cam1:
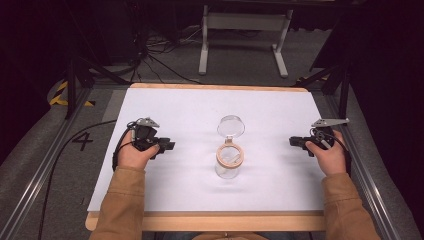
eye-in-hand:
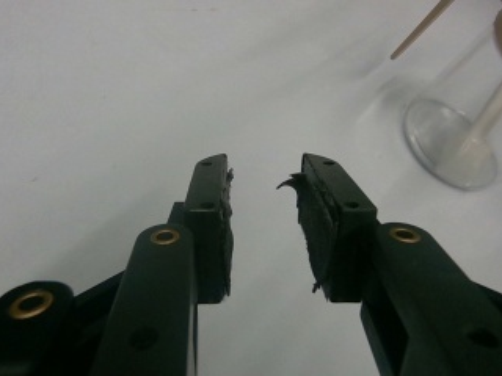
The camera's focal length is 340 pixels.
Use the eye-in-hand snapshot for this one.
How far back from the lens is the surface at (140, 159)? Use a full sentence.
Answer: The surface at (140, 159) appears at a camera distance of 17.9 centimeters.
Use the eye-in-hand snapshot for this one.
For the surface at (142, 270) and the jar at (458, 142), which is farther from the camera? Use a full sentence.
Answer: Of the two, the surface at (142, 270) and the jar at (458, 142), the farther is the jar at (458, 142).
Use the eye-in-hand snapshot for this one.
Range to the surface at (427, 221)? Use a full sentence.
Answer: The surface at (427, 221) lies at roughly 20.9 centimeters from the camera.
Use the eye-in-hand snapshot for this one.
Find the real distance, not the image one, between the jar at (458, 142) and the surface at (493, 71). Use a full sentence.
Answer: The jar at (458, 142) and the surface at (493, 71) are 4.9 centimeters apart.
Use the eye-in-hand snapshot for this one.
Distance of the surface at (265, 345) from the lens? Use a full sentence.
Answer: The surface at (265, 345) appears at a camera distance of 15.4 centimeters.
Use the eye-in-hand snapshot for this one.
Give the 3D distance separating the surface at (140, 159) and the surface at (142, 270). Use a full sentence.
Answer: The Euclidean distance from the surface at (140, 159) to the surface at (142, 270) measures 12.4 centimeters.
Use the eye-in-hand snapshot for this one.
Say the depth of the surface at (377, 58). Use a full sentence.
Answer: Looking through the camera, the surface at (377, 58) is about 26.7 centimeters away.
